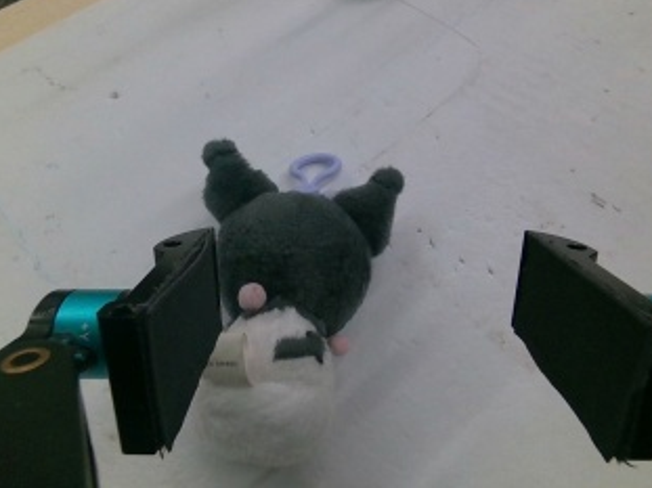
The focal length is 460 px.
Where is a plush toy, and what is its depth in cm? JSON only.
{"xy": [298, 239], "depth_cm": 16.8}
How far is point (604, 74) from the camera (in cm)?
27.8
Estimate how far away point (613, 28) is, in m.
0.300
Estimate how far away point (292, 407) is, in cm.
14.1
